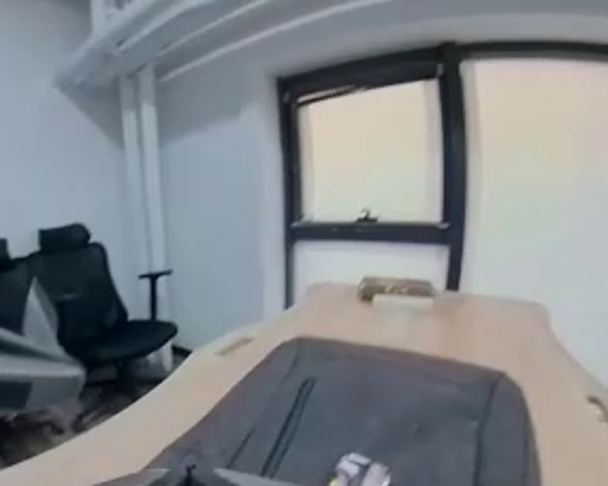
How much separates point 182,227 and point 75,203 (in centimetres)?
67.5

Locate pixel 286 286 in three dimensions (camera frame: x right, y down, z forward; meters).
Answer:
(-0.095, 0.258, 1.937)

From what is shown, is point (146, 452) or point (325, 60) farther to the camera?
point (325, 60)

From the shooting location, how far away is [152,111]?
1690 mm

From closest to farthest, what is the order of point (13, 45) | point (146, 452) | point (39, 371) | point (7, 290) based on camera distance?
point (39, 371) → point (146, 452) → point (7, 290) → point (13, 45)

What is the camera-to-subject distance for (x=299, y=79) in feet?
5.82

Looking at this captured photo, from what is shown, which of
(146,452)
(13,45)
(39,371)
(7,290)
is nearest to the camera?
(39,371)

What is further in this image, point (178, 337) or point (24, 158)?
point (178, 337)

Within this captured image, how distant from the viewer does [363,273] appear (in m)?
1.78

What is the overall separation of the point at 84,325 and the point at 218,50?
5.466ft

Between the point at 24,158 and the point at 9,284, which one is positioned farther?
the point at 24,158

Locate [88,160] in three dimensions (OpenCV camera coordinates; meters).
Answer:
(-1.275, -0.573, 1.701)

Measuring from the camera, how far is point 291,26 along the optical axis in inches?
58.79

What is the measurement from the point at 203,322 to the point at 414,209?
1359 millimetres

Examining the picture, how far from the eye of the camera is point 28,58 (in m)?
1.34

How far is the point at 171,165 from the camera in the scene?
1.87 m

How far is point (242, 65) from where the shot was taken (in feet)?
5.35

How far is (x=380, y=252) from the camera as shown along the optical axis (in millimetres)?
1736

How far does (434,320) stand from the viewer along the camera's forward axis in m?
0.81

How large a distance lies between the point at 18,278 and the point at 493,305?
189.9 cm

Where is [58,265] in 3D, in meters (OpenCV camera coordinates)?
(-1.297, 0.071, 1.396)

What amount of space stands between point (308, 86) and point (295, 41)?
28.1cm

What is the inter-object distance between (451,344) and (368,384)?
0.42 meters
